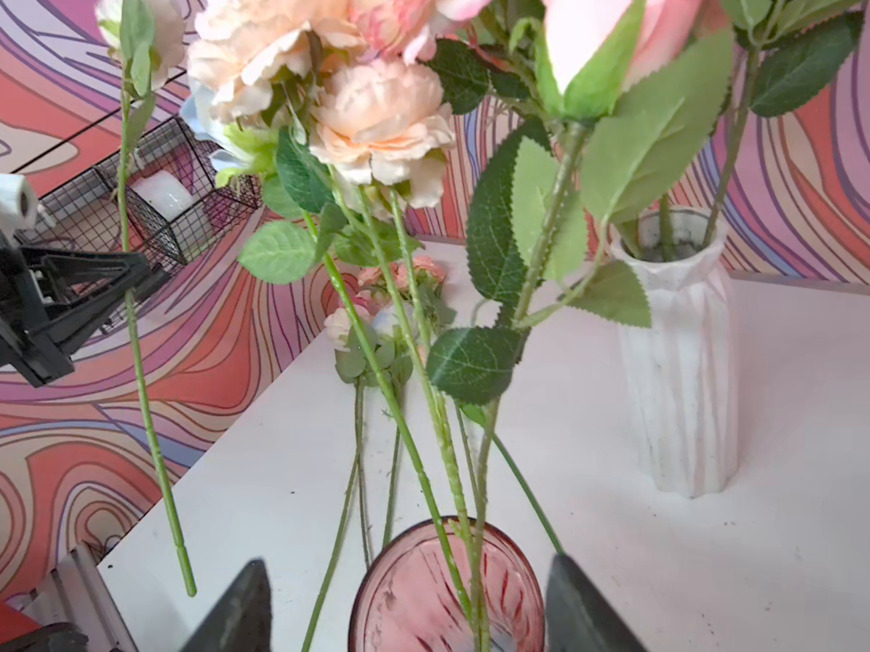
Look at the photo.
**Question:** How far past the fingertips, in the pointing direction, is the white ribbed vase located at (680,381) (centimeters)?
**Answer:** It's 23.6 cm.

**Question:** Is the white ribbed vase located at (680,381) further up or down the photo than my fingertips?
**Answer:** The white ribbed vase located at (680,381) is further up in the photo.

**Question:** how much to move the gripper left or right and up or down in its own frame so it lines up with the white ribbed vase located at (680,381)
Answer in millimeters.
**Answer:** Move the gripper 212 mm right and 125 mm down.

